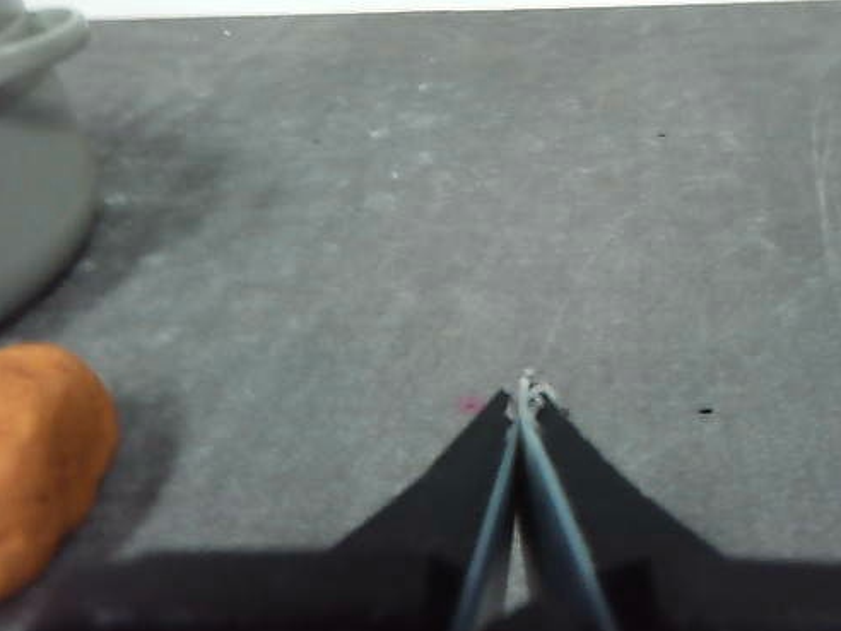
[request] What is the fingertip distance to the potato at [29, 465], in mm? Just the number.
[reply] 176
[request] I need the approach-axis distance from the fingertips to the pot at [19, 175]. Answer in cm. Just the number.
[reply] 20.4
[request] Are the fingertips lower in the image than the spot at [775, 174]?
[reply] yes
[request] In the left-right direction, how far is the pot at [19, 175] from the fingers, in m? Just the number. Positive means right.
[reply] -0.215
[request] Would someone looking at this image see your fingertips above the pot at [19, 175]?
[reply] no
